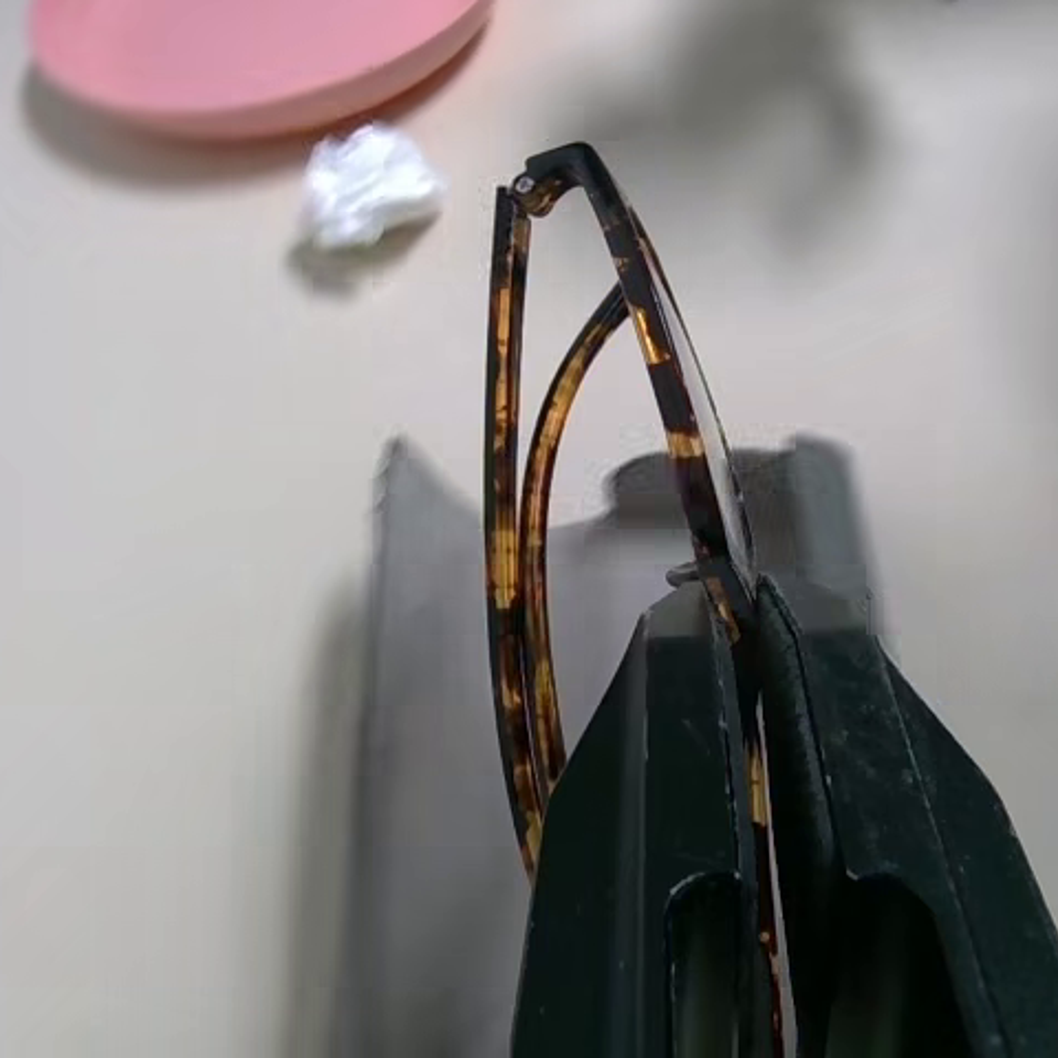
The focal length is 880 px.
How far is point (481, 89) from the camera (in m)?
0.325
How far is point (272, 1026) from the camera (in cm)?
17.0
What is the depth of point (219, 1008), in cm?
17.3
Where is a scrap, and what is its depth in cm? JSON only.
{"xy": [371, 181], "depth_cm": 27.7}
